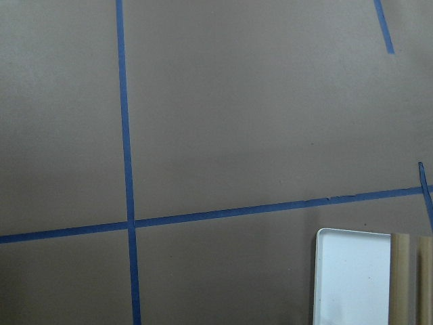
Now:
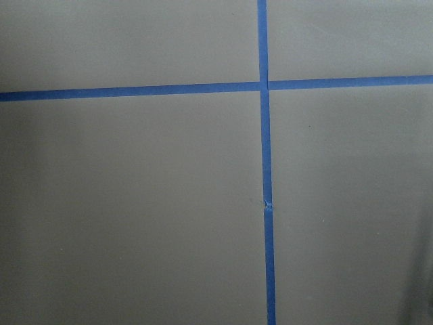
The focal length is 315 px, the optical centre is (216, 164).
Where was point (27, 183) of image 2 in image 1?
out of view
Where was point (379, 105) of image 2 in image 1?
[229, 234]
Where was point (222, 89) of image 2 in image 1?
[96, 230]
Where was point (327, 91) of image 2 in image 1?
[184, 225]
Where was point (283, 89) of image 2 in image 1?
[147, 226]
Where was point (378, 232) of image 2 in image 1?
out of view
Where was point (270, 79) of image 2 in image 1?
[136, 219]
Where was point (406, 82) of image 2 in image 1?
[249, 212]
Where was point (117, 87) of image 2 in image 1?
[8, 235]
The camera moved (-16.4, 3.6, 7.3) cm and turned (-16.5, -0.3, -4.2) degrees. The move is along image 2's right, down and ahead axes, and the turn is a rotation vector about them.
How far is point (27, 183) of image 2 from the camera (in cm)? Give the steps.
Match in image 1: out of view, so can't triangulate
Estimated depth ~ 35.4 cm
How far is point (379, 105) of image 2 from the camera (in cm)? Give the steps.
Match in image 1: (229, 234)
Lens distortion: small
Corrected for the turn = (229, 234) rotated by (16.5, 0.3, 4.2) degrees = (229, 143)
Disparity in x = 229 - 379 = -150 px
Pixels from centre = 229 - 216 = 13 px
Depth = (focal length * move right - pixels from centre * move ahead) / disparity = (315 * (-16.4) - 13 * 7.3) / (-150) = (-5166 - 94.9) / (-150) = -5260.9 / (-150) = 35.1 cm
